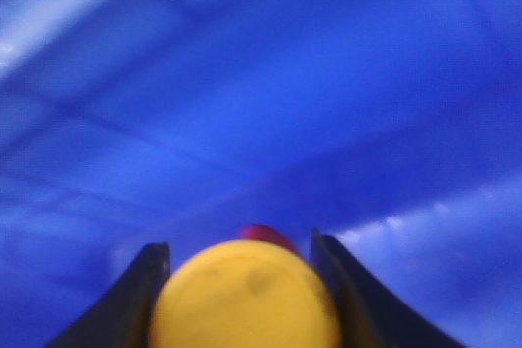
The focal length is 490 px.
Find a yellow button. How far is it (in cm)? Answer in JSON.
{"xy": [246, 321], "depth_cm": 8.8}
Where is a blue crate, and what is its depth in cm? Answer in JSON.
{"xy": [338, 75], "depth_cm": 20.1}
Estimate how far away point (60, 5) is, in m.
0.157
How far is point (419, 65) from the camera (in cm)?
20.1
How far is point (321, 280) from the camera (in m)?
0.097
